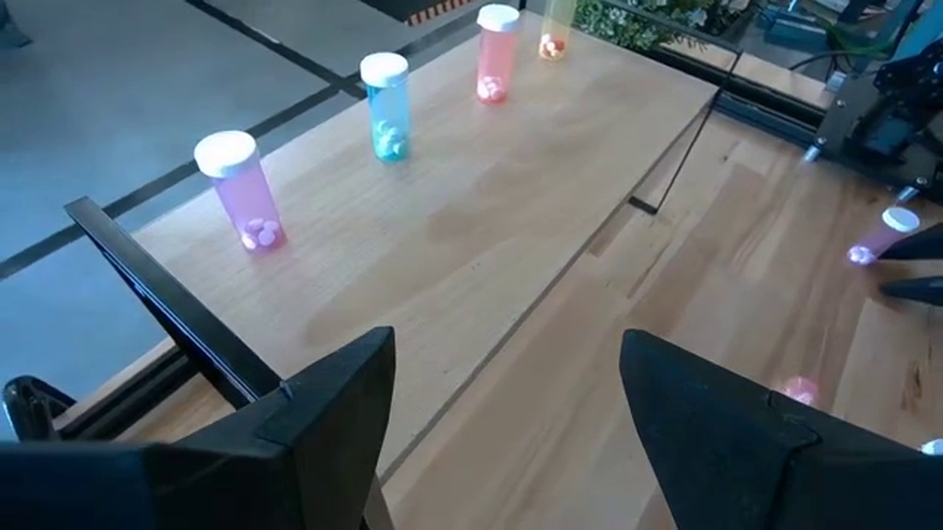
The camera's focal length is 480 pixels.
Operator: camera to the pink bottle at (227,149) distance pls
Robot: 0.215 metres.
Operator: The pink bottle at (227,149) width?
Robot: 0.023 metres.
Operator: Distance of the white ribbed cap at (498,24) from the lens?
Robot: 0.315 metres.
